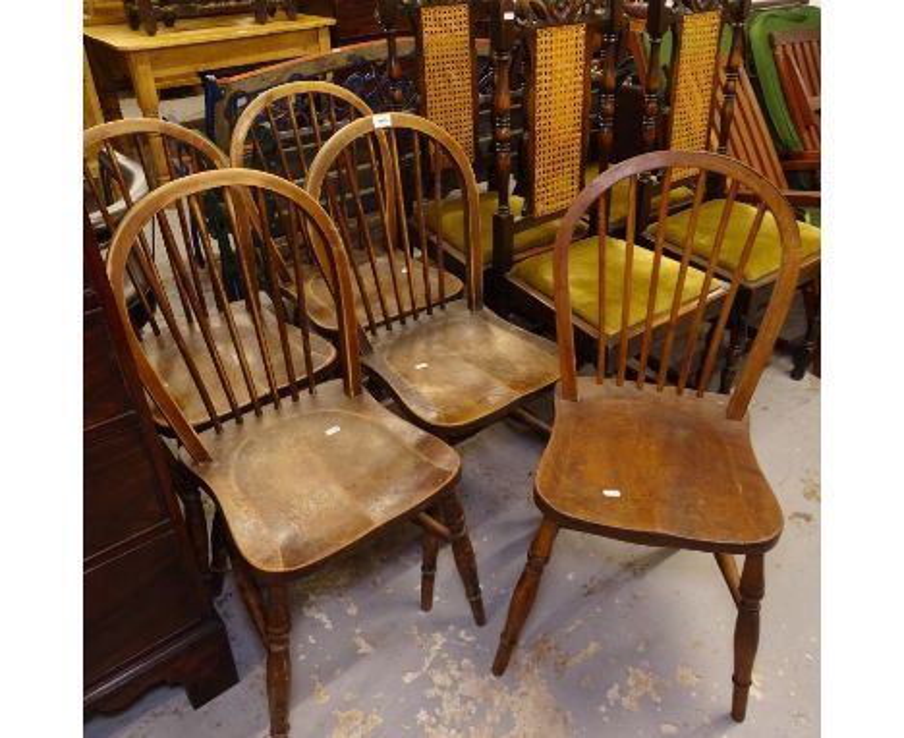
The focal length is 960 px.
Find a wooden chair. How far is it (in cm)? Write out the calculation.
Location: (659, 418)
Edges: (682, 151), (733, 715)
Span in pixels = sqrt((733 - 682)^2 + (715 - 151)^2) = 566 px
Actual span ≈ 86.7 cm
Depth = focal length * actual span / span in pixels = 960 * 86.7 / 566 = 147.1 cm
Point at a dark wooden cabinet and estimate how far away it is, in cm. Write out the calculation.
Location: (134, 534)
Edges: (87, 225), (192, 704)
Span in pixels = sqrt((192 - 87)^2 + (704 - 225)^2) = 490 px
Actual span ≈ 70.6 cm
Depth = focal length * actual span / span in pixels = 960 * 70.6 / 490 = 138.3 cm
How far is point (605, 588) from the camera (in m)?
1.72
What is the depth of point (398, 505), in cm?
139.0
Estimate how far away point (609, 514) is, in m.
1.36
